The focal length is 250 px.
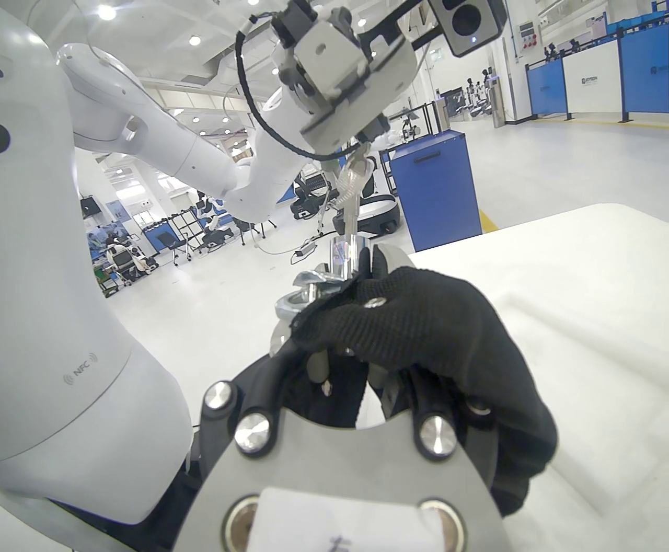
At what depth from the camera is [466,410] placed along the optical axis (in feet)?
0.211

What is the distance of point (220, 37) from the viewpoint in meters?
4.138

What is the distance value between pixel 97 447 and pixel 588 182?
308.2 cm

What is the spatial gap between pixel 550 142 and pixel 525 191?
5.993 feet

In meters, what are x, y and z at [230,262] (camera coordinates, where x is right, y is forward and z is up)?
(-1.734, 3.911, 0.077)

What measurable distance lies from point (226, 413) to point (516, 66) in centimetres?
668.5

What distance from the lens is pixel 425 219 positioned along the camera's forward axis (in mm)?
1327

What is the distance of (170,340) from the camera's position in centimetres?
235.0

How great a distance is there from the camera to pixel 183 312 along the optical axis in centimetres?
280.4

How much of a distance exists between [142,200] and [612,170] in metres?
7.689

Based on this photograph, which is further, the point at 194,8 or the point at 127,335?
the point at 194,8

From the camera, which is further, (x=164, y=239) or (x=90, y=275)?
(x=164, y=239)

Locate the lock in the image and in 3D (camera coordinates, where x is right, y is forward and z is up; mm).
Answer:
(342, 251), at (1, 105, 7)

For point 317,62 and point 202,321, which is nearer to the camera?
point 317,62

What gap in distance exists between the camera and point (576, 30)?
12.259 ft

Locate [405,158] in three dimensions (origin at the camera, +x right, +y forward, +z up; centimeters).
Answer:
(31.7, 122.3, 53.4)

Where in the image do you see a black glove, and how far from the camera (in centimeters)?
(418, 324), 6.3 centimeters

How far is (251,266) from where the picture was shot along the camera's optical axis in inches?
136.43

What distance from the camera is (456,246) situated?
0.639m

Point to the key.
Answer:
(352, 201)
